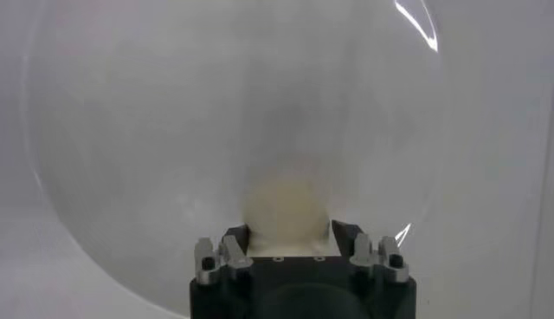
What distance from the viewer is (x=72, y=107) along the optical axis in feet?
0.606

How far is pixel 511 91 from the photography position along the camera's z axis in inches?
11.52

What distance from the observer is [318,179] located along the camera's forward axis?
24.0 centimetres

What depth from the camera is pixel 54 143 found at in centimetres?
18.6

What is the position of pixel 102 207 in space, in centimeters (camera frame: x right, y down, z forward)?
(-12.5, 3.1, 20.0)

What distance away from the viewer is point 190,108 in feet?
0.678

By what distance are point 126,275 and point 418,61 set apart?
11.26 inches

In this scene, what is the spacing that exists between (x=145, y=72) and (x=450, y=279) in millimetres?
353

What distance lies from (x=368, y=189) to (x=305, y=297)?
0.484 feet

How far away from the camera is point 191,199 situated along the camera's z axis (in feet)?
0.706

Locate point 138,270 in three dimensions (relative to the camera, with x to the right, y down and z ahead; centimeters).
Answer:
(-10.5, 8.0, 21.3)

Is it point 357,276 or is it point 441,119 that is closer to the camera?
point 357,276

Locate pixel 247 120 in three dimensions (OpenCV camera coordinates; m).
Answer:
(-0.025, -0.033, 0.219)

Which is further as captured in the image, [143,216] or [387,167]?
[387,167]

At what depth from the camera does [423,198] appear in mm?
269

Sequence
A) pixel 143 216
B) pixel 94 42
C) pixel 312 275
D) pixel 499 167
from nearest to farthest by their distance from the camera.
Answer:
pixel 312 275
pixel 94 42
pixel 143 216
pixel 499 167

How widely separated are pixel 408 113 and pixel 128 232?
0.244 metres

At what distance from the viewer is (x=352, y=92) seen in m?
0.239

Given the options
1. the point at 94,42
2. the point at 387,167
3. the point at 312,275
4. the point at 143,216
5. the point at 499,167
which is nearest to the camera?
the point at 312,275

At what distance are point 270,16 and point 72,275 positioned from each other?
237mm

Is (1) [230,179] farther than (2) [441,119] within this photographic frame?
No

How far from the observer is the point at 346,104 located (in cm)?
23.9

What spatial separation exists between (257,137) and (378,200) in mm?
124
